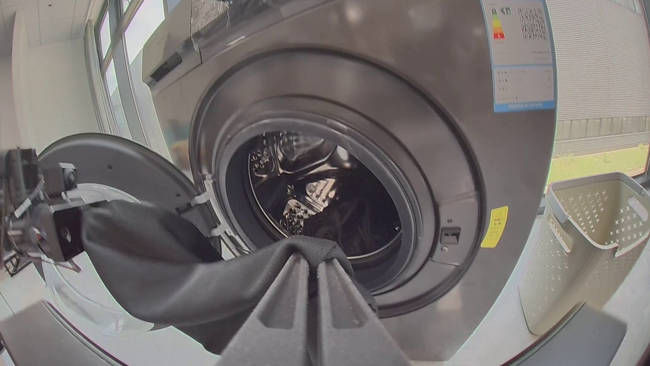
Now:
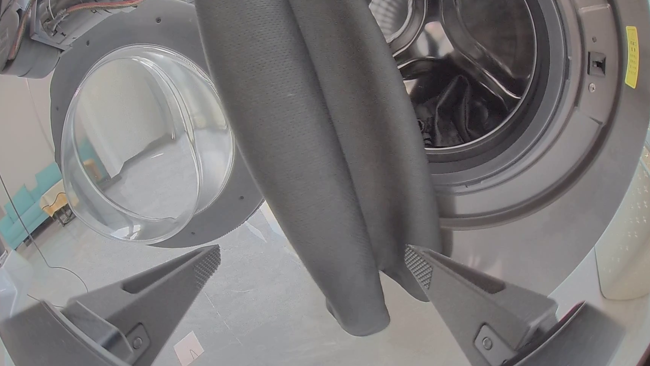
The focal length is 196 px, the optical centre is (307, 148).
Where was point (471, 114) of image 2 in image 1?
[372, 224]
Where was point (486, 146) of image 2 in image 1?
[373, 262]
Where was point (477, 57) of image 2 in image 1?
hidden
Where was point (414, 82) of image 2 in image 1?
[333, 181]
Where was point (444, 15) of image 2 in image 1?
hidden
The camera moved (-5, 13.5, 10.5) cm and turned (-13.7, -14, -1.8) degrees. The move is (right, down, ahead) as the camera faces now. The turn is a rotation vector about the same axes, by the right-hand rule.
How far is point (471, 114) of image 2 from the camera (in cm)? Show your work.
Match in image 1: (372, 224)
Lens distortion: too large to triangulate
Depth by eye ≈ 27.3 cm
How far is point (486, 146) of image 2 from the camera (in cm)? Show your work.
Match in image 1: (373, 262)
Lens distortion: too large to triangulate
Depth by eye ≈ 20.5 cm
